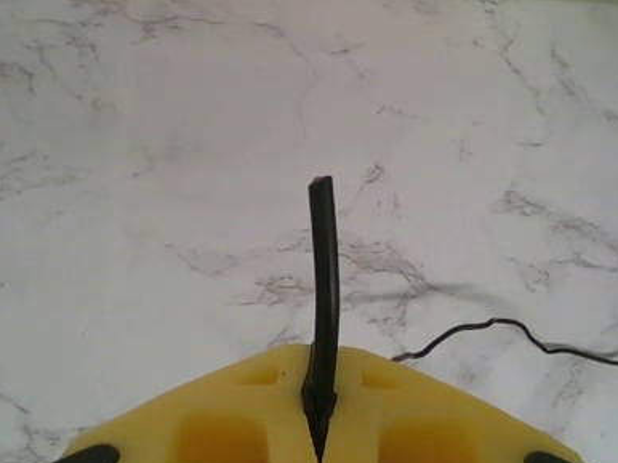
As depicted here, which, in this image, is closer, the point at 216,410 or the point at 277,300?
the point at 216,410

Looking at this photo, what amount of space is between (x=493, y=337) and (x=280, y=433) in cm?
29.7

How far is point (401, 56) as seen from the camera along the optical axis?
1.157 ft

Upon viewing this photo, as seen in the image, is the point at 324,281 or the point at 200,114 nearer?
the point at 324,281

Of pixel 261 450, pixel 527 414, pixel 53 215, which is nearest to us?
pixel 261 450

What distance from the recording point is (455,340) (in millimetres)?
340

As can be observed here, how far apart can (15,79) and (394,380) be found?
275mm

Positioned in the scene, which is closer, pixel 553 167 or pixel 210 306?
pixel 210 306

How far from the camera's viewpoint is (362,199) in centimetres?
33.5

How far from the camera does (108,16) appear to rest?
0.309m

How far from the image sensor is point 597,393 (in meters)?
0.360

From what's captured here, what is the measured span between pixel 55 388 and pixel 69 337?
2.3 cm

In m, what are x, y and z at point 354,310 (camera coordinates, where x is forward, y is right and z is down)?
(0.326, 0.024, 0.040)

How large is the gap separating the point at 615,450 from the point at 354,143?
22.8cm

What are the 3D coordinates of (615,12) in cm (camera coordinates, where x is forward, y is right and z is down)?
(40.3, 20.5, -14.6)

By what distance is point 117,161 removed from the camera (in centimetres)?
30.2

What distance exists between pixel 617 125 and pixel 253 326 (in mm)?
263

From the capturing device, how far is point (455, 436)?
0.238 ft

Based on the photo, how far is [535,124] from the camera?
0.373m

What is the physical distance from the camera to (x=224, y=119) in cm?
31.9

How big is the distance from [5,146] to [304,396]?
26.0 cm

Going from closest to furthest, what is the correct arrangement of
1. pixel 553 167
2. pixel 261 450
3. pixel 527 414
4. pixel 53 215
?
pixel 261 450, pixel 53 215, pixel 527 414, pixel 553 167

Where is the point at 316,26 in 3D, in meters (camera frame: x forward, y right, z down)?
(0.341, 0.004, -0.114)
